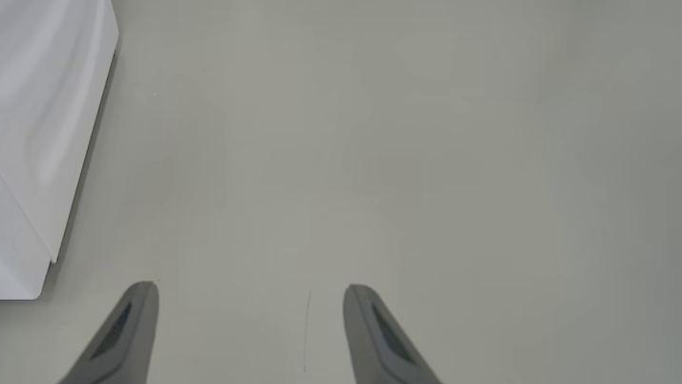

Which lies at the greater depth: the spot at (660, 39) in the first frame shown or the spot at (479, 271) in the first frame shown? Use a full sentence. Ranking the spot at (660, 39) in the first frame shown and the spot at (479, 271) in the first frame shown by depth, the farther comes out as the spot at (660, 39) in the first frame shown.
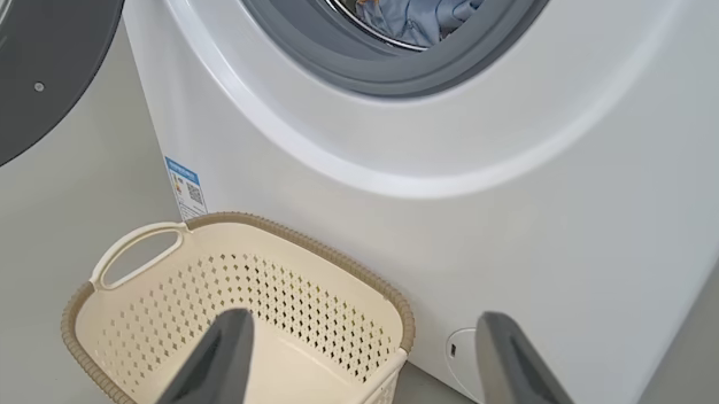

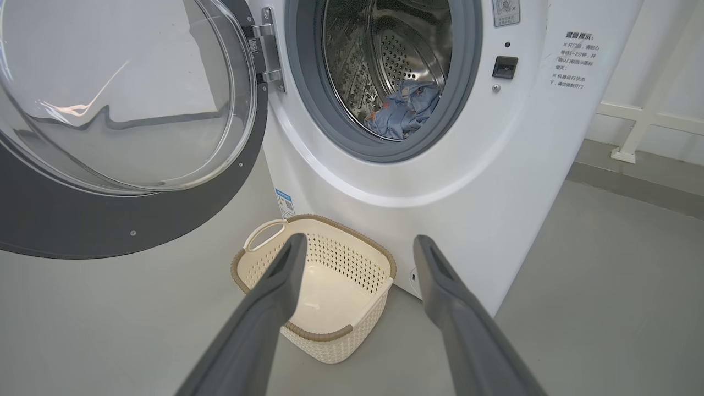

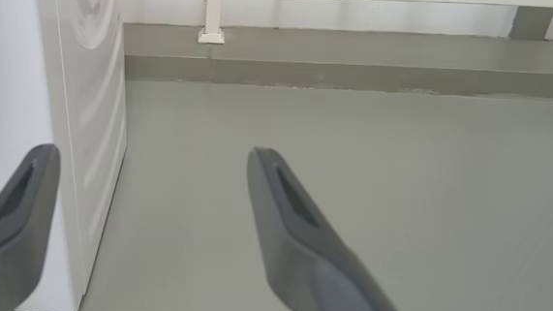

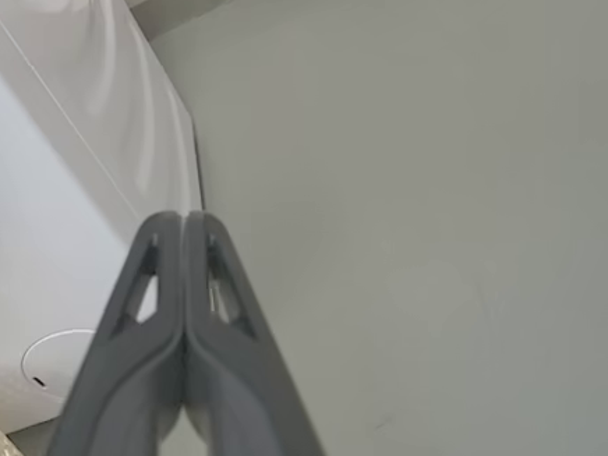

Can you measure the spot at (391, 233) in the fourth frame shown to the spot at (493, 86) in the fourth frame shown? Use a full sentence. Between the spot at (391, 233) in the fourth frame shown and the spot at (493, 86) in the fourth frame shown, the distance is 67 cm.
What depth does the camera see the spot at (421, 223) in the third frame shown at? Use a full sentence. From where the picture was taken, the spot at (421, 223) in the third frame shown is about 45 cm away.
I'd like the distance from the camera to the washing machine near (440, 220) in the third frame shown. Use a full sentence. The distance from the camera to the washing machine near (440, 220) in the third frame shown is 42 cm.
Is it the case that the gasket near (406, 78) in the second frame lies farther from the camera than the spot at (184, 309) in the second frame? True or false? false
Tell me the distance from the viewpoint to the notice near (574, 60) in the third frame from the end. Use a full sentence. Relative to the camera, the notice near (574, 60) in the third frame from the end sits at a depth of 24 cm.
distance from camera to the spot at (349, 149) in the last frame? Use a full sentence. The spot at (349, 149) in the last frame is at a depth of 81 cm.
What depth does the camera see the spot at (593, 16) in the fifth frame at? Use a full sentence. The spot at (593, 16) in the fifth frame lies at roughly 82 cm from the camera.
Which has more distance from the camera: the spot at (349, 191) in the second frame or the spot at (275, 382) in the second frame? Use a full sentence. Seen from the camera, of the spot at (275, 382) in the second frame and the spot at (349, 191) in the second frame the further one is the spot at (275, 382) in the second frame.
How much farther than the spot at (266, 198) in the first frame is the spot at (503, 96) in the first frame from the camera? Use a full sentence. How much farther the spot at (503, 96) in the first frame is than the spot at (266, 198) in the first frame from the camera: 16 cm.
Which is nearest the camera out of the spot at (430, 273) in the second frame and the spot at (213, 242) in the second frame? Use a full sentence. The nearer to the camera, of the spot at (430, 273) in the second frame and the spot at (213, 242) in the second frame, is the spot at (430, 273) in the second frame.
